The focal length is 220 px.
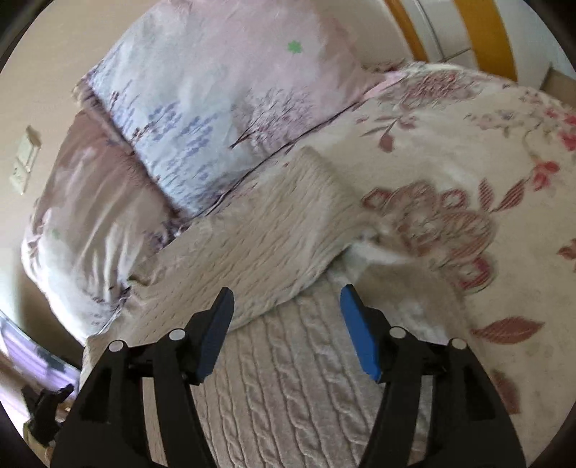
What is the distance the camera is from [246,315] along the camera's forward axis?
0.160 meters

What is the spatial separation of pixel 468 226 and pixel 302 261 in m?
0.118

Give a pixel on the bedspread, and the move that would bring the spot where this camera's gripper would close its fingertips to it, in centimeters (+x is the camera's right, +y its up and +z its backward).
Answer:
(468, 172), offset (14.3, 8.6, -0.1)

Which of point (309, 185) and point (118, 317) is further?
point (118, 317)

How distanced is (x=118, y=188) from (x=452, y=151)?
17.97 inches

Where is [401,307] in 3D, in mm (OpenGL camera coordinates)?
(63, -41, -108)

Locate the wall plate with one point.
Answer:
[23, 164]

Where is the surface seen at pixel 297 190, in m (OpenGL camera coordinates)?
(0.008, 0.042, -0.204)

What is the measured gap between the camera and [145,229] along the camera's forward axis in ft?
1.020

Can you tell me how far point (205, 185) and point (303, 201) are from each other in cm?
19.7

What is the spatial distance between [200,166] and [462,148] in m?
0.330

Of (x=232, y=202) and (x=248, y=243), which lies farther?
(x=232, y=202)

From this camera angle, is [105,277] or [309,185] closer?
[309,185]

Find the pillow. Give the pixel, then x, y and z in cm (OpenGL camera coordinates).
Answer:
(223, 107), at (-9.0, 17.5, -26.1)

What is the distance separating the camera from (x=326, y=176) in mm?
188

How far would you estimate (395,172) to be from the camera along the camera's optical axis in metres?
0.177

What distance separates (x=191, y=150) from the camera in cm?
28.7

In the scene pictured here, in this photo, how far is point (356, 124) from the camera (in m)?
0.265

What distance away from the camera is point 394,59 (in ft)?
1.126

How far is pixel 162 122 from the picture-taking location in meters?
0.259
